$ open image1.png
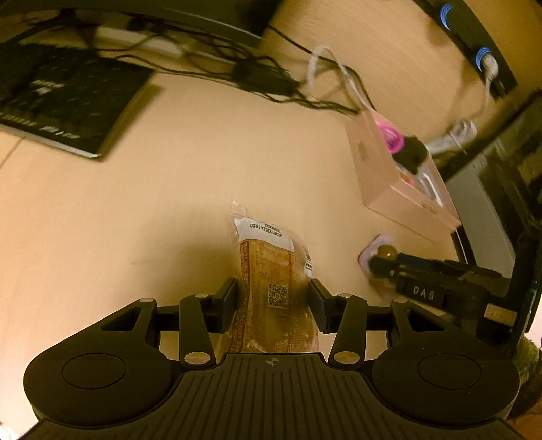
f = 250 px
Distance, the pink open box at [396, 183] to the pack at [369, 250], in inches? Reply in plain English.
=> I'd say 3.7 in.
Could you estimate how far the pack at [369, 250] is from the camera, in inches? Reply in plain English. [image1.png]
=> 10.9 in, roughly.
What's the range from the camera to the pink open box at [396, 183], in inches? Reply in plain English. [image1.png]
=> 11.4 in, roughly.
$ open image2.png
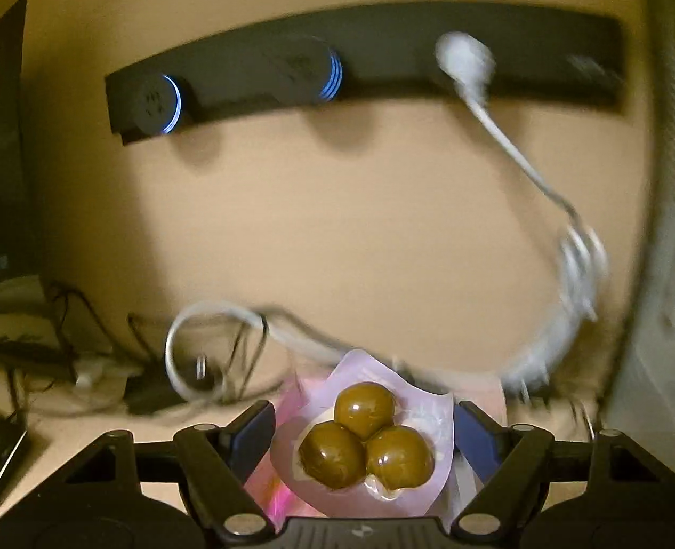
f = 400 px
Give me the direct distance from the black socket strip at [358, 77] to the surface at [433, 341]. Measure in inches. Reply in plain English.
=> Roughly 10.2 in in a straight line.
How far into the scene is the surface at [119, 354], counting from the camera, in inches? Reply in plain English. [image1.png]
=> I'd say 2.1 in.
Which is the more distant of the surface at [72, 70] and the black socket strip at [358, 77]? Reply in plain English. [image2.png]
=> the surface at [72, 70]
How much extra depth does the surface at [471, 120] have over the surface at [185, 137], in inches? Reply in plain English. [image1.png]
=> 7.3 in.
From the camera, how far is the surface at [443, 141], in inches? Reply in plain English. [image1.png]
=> Somewhere near 18.5 in.
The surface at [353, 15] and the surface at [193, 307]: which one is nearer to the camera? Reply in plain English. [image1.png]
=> The surface at [193, 307] is closest.
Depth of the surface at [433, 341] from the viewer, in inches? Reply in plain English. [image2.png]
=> Approximately 15.2 in.
